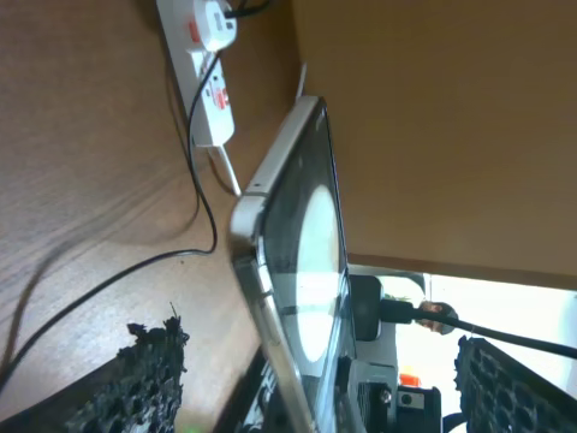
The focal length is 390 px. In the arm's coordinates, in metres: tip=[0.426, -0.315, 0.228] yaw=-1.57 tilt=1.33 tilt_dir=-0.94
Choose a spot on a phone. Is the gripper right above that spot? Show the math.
Phone: pixel (287, 244)
Where the gripper would land: (277, 351)
Gap right in the picture ≈ 0.002 m
Gap up in the picture ≈ 0.027 m
Picture right, in the arm's axes = (cos(yaw), sin(yaw)) = (cos(-1.57), sin(-1.57)) = (0.001, -1.000)
Picture up, in the arm's axes = (-sin(yaw), cos(yaw)) = (1.000, 0.001)
Move = gap right * picture right + gap up * picture up = 0.002 * (0.001, -1.000) + 0.027 * (1.000, 0.001) = (0.027, -0.002) m
Goal = tip + move = (0.426, -0.315) + (0.027, -0.002) = (0.453, -0.317) m
Length of the move = sqrt(0.027^2 + (-0.002)^2) = 0.027 m
Lined up (within 0.02 m)? 0.027 >= 0.02, so no
